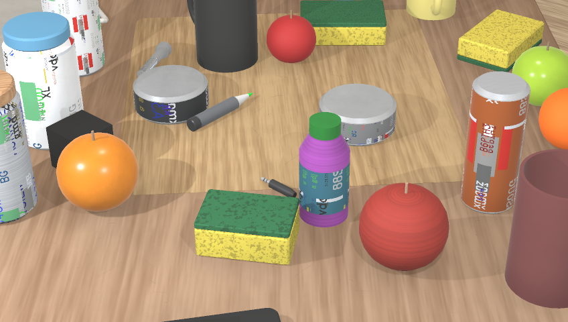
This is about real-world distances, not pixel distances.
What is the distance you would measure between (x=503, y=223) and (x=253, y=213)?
24.5cm

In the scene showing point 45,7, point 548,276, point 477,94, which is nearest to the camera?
point 548,276

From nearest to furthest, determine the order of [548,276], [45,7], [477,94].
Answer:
[548,276], [477,94], [45,7]

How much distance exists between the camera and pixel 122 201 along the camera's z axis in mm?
990

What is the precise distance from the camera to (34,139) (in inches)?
42.77

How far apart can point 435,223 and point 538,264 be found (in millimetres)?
94

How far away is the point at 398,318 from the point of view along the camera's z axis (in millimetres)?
870

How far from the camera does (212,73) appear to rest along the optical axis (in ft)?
4.077

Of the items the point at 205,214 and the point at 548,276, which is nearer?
the point at 548,276

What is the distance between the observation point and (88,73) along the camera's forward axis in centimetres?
123.5

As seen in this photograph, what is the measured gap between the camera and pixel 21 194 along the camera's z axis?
3.206ft

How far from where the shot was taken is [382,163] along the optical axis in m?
1.072

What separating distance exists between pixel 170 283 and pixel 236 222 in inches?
3.19

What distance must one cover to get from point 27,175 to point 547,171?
487mm

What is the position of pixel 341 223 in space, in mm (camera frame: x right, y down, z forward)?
(56, 60, 986)

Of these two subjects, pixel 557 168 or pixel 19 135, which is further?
pixel 19 135

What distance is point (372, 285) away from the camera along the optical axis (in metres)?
0.907

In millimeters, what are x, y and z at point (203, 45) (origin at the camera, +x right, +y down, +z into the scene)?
(-98, -141, 1236)

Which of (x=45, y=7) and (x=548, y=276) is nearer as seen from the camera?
(x=548, y=276)

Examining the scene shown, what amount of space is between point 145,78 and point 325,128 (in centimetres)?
30.9

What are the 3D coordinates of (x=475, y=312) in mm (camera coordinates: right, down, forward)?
(165, 130, 877)

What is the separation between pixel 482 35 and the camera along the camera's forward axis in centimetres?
125.7

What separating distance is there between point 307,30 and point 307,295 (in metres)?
0.437
